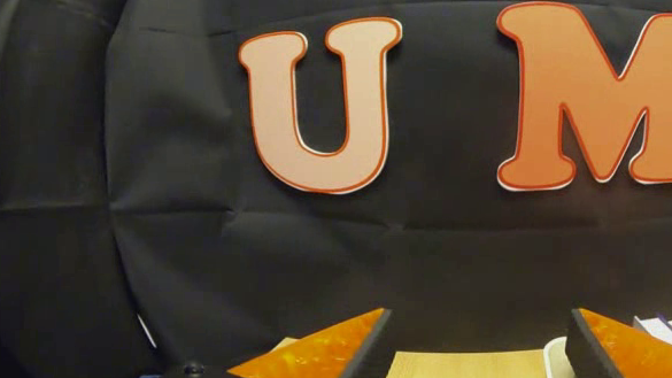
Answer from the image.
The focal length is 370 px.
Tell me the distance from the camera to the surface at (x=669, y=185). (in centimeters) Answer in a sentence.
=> Along the camera's viewing axis, the surface at (x=669, y=185) is 38.4 centimeters out.
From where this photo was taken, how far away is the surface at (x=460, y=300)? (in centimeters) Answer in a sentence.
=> The z-distance from the camera to the surface at (x=460, y=300) is 58.8 centimeters.
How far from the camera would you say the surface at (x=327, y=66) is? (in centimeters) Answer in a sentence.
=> In camera coordinates, the surface at (x=327, y=66) has a depth of 57.2 centimeters.
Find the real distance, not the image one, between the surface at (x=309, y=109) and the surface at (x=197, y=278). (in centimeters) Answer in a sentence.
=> The distance of the surface at (x=309, y=109) from the surface at (x=197, y=278) is about 48.5 centimeters.
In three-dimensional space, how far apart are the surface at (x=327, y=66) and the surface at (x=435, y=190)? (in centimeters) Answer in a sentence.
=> The surface at (x=327, y=66) and the surface at (x=435, y=190) sit about 28.5 centimeters from each other.
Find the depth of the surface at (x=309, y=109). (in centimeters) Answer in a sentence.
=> The distance from the camera to the surface at (x=309, y=109) is 60.5 centimeters.
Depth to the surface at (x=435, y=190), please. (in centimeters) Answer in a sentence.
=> In camera coordinates, the surface at (x=435, y=190) has a depth of 54.2 centimeters.
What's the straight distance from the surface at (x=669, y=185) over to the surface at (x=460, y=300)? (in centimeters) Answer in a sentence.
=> Measured point to point, the surface at (x=669, y=185) and the surface at (x=460, y=300) are 41.4 centimeters apart.
